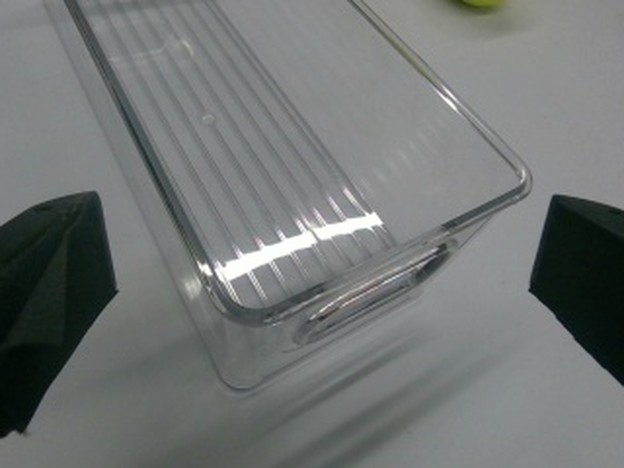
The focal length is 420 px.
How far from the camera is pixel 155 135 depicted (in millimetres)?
198

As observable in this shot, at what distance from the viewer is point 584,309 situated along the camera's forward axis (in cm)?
7.8

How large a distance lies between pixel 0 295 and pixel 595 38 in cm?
41.7

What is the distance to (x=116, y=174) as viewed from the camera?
18.3cm

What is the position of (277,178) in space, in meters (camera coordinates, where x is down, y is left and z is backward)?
(-0.026, 0.016, -0.199)

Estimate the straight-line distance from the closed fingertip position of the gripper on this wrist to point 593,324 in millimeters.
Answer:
61

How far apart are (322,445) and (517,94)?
24.4 cm

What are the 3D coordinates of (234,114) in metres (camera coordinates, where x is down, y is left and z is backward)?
(-0.062, 0.040, -0.216)

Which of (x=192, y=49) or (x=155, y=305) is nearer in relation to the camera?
(x=155, y=305)

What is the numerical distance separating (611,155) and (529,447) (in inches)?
7.57

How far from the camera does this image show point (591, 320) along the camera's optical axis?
3.01 inches

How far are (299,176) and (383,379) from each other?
98 mm

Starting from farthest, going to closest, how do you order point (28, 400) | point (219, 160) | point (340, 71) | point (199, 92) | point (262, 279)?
point (340, 71), point (199, 92), point (219, 160), point (262, 279), point (28, 400)

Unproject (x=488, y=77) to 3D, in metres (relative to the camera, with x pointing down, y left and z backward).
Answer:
(-0.103, -0.115, -0.278)

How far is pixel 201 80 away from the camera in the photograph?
0.736 ft

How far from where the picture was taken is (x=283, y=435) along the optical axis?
0.464ft

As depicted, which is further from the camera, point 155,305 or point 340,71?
point 340,71

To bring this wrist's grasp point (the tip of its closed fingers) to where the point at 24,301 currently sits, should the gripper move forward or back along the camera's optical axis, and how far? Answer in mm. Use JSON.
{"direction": "back", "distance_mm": 47}

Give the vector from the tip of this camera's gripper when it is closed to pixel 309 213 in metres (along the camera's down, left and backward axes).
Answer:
(-0.005, 0.004, -0.084)

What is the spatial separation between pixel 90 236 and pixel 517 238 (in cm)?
19.3

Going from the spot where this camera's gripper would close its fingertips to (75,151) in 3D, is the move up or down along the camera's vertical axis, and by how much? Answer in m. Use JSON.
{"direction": "up", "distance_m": 0.033}

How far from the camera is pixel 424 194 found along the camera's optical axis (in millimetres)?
212

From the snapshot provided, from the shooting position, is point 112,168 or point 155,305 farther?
point 112,168

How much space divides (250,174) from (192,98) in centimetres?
5.7

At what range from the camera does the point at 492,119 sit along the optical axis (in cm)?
25.4

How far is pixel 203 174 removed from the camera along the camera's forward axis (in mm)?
192

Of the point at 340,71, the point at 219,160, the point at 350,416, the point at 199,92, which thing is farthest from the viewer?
the point at 340,71
